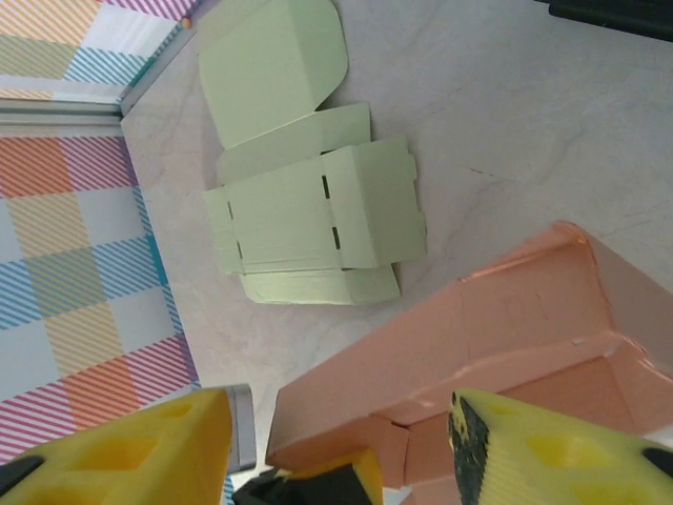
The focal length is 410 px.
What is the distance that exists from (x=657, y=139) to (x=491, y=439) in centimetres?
23.5

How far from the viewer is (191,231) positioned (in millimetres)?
567

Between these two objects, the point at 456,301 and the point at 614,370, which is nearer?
the point at 456,301

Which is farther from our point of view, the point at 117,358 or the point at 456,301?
the point at 117,358

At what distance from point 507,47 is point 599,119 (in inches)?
2.86

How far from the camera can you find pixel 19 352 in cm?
54.9

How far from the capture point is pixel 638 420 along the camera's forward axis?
166 millimetres

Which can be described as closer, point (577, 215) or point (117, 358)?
point (577, 215)

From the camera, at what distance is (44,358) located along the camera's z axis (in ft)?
1.862

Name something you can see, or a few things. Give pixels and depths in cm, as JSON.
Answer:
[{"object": "green flattened box", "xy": [305, 209], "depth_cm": 37.9}]

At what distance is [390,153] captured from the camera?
0.317m

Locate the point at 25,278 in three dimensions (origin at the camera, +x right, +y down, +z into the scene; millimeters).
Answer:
(-425, 34, 569)

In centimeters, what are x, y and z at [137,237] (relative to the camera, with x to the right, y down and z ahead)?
(-32.5, -2.8, 68.7)

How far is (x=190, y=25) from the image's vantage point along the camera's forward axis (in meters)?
0.494

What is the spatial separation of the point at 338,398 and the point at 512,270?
3.80 inches

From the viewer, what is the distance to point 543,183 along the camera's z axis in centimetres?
26.5

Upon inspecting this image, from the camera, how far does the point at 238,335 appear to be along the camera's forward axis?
546 mm
